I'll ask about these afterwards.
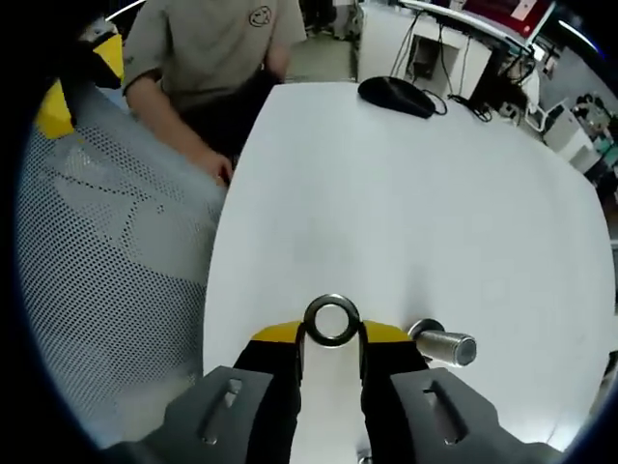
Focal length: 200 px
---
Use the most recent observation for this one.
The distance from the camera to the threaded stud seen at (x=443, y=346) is 0.090 metres.
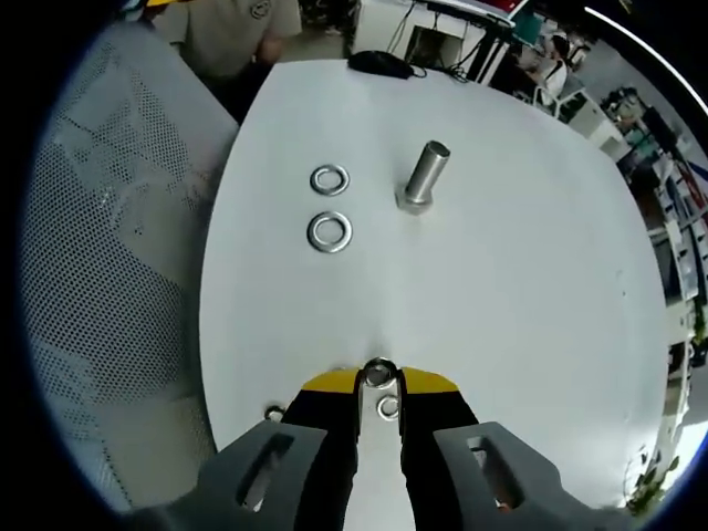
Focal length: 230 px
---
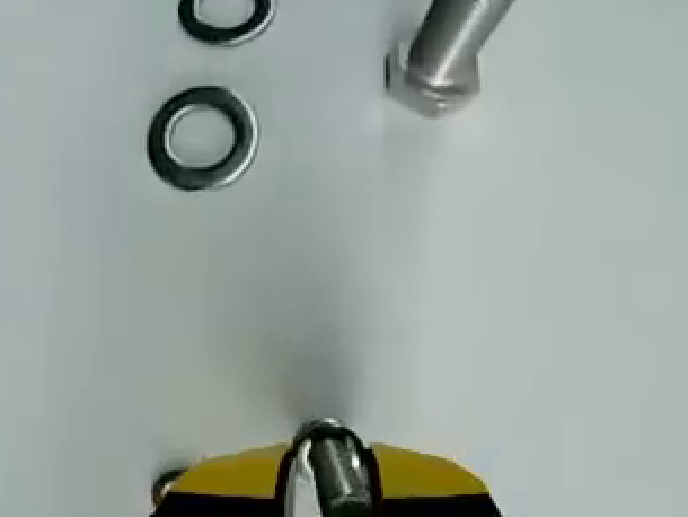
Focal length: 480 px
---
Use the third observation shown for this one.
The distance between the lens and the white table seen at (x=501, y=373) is 0.147 metres.
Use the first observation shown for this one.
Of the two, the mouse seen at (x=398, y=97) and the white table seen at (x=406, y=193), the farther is the mouse.
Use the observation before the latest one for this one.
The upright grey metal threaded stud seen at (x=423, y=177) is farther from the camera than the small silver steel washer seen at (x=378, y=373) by 0.048 metres.
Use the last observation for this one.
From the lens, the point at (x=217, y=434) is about 0.132 metres away.
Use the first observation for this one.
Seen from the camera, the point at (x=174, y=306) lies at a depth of 0.152 metres.
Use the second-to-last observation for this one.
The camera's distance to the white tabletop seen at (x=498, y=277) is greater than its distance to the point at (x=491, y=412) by 0.043 metres.
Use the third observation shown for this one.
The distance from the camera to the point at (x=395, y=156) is 0.153 metres.
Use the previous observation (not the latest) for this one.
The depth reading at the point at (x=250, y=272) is 0.165 metres.
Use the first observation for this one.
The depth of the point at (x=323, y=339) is 0.120 metres.
